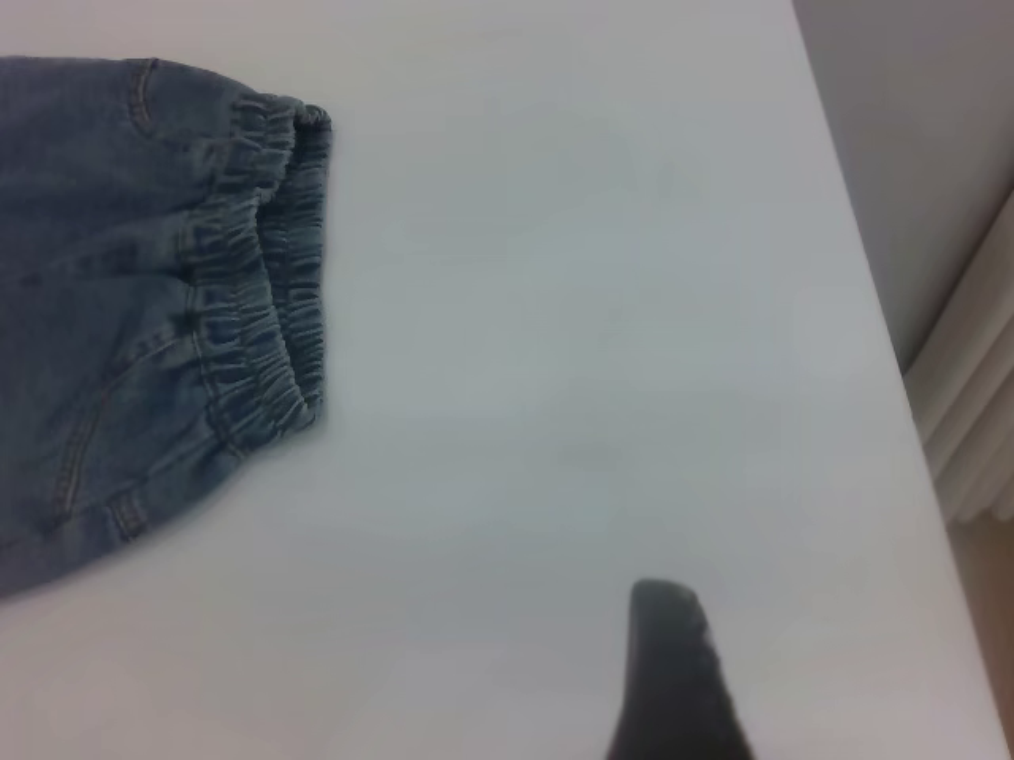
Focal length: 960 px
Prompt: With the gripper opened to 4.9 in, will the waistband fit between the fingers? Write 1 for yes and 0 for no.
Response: 1

